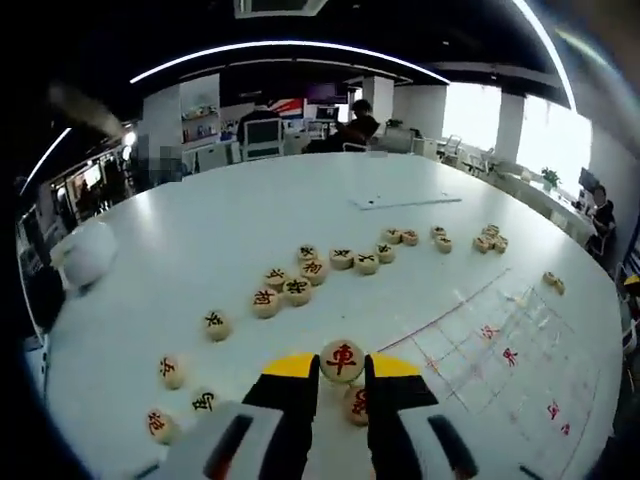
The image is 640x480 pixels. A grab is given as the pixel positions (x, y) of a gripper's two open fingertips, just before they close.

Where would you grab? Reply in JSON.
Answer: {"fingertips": [[425, 238], [452, 242]]}

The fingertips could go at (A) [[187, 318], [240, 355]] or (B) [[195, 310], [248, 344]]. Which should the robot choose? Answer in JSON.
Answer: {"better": "B", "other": "slips"}

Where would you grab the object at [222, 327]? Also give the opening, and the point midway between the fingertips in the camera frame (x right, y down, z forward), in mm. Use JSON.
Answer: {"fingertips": [[197, 340], [238, 313]], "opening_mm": 46, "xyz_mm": [-102, 58, 156]}

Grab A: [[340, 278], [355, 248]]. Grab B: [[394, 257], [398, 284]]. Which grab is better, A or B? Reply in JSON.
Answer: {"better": "A", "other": "misses"}

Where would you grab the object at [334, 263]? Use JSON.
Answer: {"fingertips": [[349, 276], [355, 251]]}

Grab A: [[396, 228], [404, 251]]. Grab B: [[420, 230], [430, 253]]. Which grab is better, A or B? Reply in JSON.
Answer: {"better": "A", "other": "misses"}

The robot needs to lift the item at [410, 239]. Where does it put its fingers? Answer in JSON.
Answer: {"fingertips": [[377, 228], [418, 253]]}

